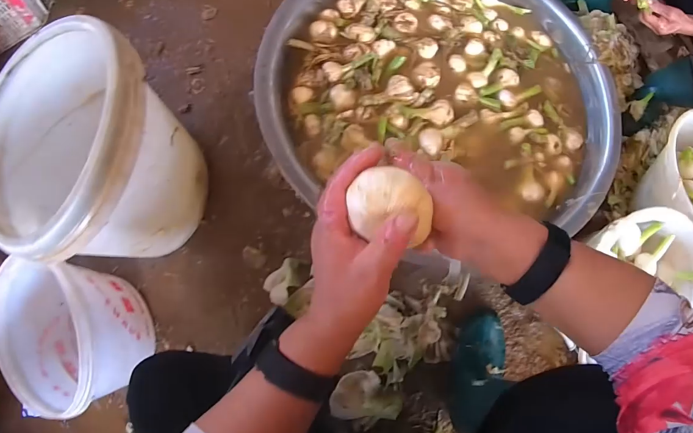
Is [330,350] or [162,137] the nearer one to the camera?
[330,350]

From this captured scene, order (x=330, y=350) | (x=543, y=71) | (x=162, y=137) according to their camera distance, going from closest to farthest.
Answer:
(x=330, y=350)
(x=162, y=137)
(x=543, y=71)

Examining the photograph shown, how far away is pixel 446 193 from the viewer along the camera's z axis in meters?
0.270

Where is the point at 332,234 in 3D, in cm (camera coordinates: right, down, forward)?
(-0.9, 1.2, 25.7)

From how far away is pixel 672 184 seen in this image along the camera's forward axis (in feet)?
1.421

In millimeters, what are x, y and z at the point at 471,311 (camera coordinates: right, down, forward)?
(221, 175, 638)

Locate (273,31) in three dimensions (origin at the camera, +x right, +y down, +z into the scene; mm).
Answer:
(-136, -315, 590)

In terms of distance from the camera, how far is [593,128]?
604mm

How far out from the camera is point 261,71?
0.572 m

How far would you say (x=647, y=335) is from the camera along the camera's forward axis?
0.208 metres

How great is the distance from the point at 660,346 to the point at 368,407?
0.519 metres

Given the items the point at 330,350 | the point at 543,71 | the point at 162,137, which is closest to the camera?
the point at 330,350

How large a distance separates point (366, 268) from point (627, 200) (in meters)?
0.726

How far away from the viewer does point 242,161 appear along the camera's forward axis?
0.709 meters

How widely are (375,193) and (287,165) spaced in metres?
0.309

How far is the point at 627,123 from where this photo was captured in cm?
67.2

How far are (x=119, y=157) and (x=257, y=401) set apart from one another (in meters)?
0.281

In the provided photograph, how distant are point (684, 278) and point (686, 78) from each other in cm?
48.2

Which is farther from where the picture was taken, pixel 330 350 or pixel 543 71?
pixel 543 71

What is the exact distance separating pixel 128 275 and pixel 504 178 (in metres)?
0.753

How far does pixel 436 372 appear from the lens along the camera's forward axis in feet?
2.131

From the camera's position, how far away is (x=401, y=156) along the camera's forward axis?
292 mm
